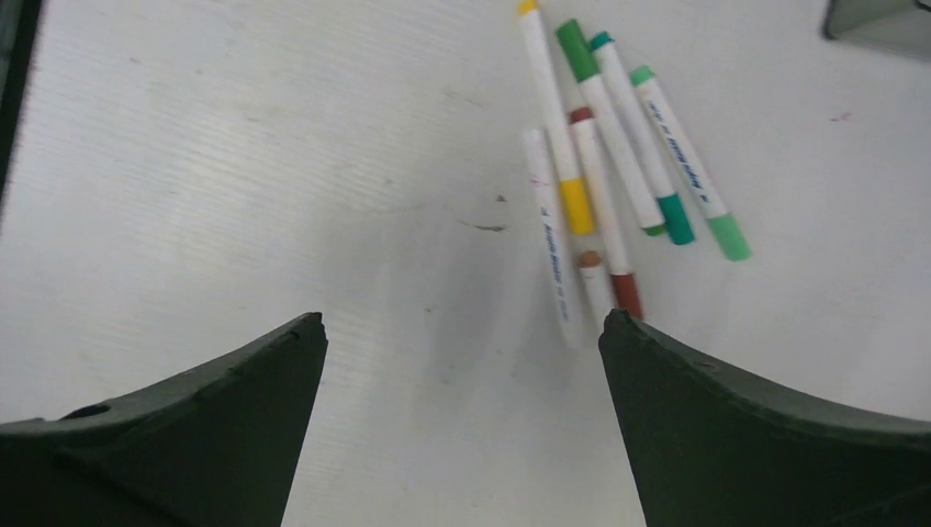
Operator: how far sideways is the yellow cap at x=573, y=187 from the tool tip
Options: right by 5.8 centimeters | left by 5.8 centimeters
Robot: right by 5.8 centimeters
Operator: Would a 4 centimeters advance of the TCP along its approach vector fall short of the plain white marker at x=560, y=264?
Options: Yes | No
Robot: Yes
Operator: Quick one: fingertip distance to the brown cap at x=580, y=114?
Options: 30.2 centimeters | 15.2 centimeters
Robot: 15.2 centimeters
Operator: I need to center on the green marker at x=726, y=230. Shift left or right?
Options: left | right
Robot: right
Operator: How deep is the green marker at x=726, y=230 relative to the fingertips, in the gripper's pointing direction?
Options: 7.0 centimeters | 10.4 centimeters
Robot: 10.4 centimeters
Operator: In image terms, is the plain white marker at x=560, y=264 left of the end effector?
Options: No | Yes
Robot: No
